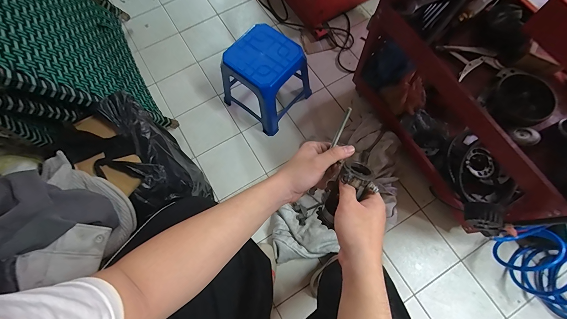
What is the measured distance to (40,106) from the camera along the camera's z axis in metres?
0.700

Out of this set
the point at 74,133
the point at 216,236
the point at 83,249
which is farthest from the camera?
the point at 74,133

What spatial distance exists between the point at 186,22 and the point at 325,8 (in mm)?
673

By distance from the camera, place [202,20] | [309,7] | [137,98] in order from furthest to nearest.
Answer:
1. [202,20]
2. [309,7]
3. [137,98]

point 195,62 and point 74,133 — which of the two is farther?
point 195,62

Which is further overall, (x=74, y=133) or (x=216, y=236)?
(x=74, y=133)

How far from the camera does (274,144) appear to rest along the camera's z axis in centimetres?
107.1

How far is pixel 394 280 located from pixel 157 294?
2.584ft

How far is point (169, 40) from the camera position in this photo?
4.205ft

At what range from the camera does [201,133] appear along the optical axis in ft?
3.564

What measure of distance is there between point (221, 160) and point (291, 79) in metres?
0.430

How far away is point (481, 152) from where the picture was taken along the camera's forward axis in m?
0.905

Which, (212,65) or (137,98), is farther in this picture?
(212,65)

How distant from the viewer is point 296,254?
33.80 inches

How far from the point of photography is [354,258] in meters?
0.329

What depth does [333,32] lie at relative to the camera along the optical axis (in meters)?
1.261

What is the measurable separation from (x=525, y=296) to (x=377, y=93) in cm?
82.3

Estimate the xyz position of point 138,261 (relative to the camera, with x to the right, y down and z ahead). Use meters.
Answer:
(-0.183, 0.129, 0.341)

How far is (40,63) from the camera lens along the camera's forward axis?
0.696 metres

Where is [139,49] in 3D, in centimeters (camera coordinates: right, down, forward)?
(-67.1, -51.0, 125.6)

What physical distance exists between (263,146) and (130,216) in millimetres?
527

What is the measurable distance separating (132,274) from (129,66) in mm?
970

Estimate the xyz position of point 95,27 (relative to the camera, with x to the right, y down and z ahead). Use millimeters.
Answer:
(-712, -497, 1019)
